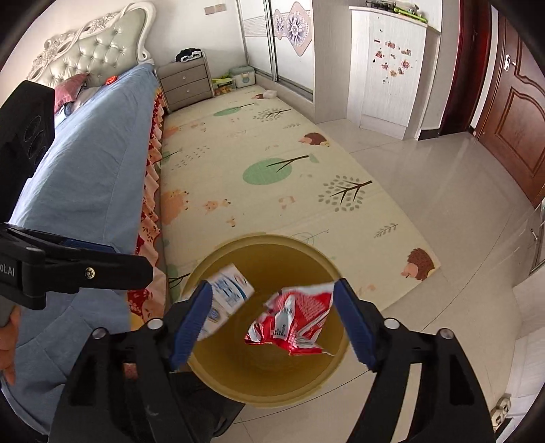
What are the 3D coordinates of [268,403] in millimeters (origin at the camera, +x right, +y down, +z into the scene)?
(-3, 243, 217)

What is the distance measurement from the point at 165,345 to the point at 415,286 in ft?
2.298

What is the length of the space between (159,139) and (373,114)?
119.4 centimetres

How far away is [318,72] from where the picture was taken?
0.842 meters

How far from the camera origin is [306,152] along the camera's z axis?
0.913m

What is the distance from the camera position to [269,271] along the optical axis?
0.456 m

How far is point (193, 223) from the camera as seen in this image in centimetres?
73.8

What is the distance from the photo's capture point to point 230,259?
0.383m

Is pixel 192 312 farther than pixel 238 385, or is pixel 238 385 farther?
pixel 238 385

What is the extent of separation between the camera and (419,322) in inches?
18.69

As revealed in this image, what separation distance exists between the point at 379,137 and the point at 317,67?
517mm

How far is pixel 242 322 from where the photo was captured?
1.651 feet

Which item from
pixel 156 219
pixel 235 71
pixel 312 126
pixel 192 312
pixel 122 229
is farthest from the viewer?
pixel 235 71

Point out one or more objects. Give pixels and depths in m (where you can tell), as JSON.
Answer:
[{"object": "big bed", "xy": [85, 163]}, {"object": "white cabinet", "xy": [388, 67], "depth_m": 0.672}, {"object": "wardrobe", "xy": [282, 37]}, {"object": "pink pillow", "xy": [69, 85]}, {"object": "brown wooden door", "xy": [511, 112]}, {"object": "yellow bin", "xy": [269, 384], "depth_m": 0.298}]

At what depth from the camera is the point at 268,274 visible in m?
0.470

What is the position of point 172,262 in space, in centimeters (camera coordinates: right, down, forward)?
(-33.8, 11.3, 65.6)

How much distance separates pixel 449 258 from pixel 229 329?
0.795 metres

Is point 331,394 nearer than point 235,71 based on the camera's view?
Yes
